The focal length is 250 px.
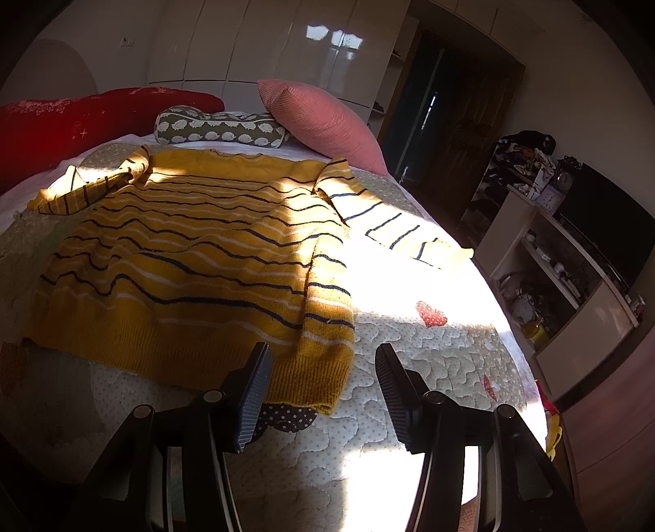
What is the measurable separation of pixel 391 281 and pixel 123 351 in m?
0.29

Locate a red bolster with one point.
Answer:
[82,119]

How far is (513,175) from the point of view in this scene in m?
1.41

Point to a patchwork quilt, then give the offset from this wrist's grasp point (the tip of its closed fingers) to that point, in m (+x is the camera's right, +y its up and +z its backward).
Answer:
(430, 368), offset (0.104, -0.050, -0.089)

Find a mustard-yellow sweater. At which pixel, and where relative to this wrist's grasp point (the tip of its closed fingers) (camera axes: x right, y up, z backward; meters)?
(184, 266), offset (-0.130, 0.049, -0.081)

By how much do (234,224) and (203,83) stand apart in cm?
214.2

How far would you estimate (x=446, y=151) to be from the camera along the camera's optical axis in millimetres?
2391

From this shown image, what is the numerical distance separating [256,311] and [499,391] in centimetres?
27.3

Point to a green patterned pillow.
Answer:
(217,129)

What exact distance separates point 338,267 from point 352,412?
0.15 m

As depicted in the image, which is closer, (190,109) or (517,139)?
(190,109)

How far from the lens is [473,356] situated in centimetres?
24.2

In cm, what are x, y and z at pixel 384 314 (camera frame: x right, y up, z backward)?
(6.6, -3.6, -26.0)

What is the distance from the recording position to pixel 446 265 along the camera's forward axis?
360 millimetres

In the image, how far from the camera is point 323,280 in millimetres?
245

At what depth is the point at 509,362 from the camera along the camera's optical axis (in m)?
0.25

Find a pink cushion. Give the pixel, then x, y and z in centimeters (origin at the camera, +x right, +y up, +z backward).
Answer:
[319, 119], at (-0.6, 40.1, -53.4)

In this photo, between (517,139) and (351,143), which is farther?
(517,139)

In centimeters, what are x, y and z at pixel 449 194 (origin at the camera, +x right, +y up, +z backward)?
(133.9, 90.1, -230.8)

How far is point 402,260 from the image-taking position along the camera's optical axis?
35.1 centimetres

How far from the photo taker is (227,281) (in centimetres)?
22.0

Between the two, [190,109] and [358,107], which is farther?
[358,107]
